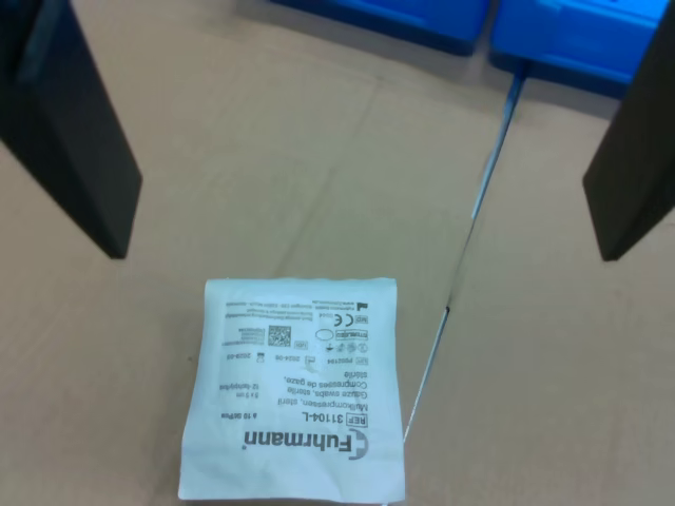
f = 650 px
From where the picture was taken, the cotton packet at 296,391 is about 22 centimeters away.
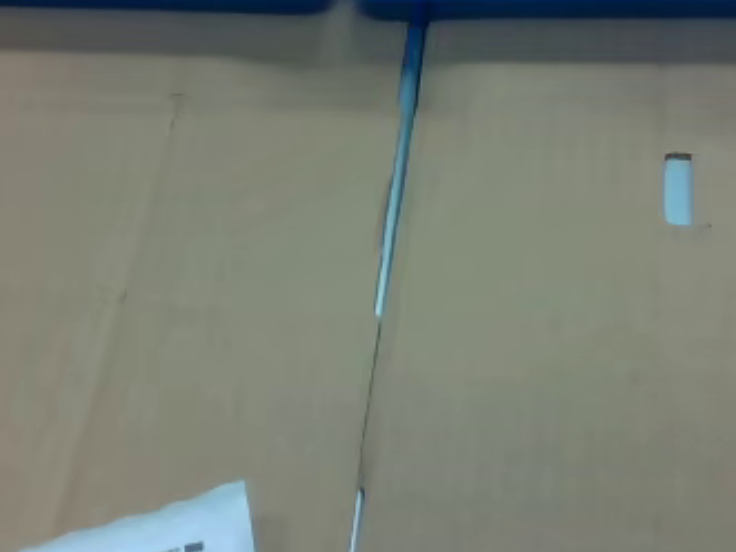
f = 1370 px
From where the picture was taken, the point at 281,219 is about 40 centimeters away.
